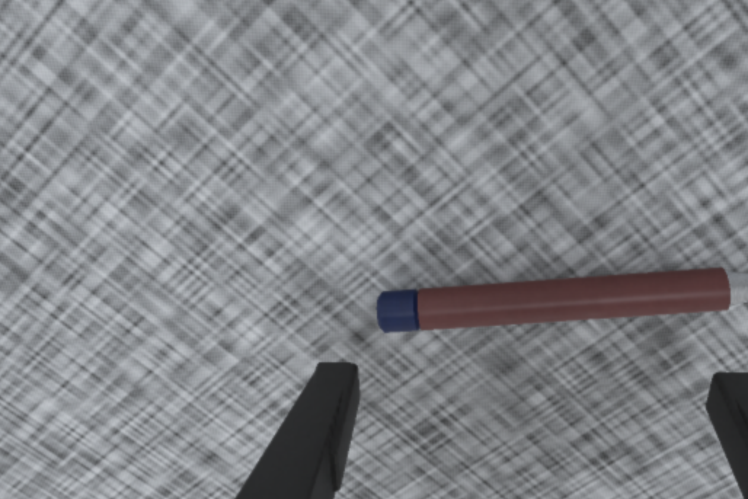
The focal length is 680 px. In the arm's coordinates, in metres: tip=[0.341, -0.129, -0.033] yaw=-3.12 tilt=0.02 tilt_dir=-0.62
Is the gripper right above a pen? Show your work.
Pen: at (574, 298)
Going straight down, the gripper lands at: (526, 320)
Error right in the image ≈ 0.010 m
Error up in the image ≈ 0.006 m
Image right, in the arm's axes = (cos(yaw), sin(yaw)) = (cos(-3.12), sin(-3.12)) = (-1.000, -0.022)
Image up, in the arm's axes = (-sin(yaw), cos(yaw)) = (0.022, -1.000)
Move = error right × image right + error up × image up = 0.010 × (-1.000, -0.022) + 0.006 × (0.022, -1.000) = (-0.010, -0.006) m
Goal = tip + move = (0.341, -0.129) + (-0.010, -0.006) = (0.331, -0.135) m
Length of the move = √((-0.010)² + (-0.006)²) = 0.012 m
Lined up (within 0.02 m)? 0.012 < 0.02, so yes
